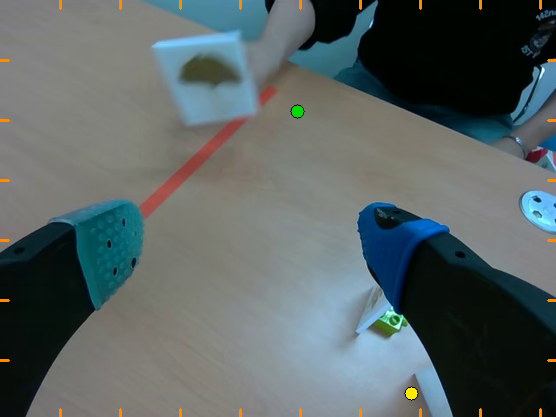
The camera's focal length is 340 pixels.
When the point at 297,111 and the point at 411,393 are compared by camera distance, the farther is the point at 297,111.
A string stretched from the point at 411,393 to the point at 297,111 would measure 434 millimeters.
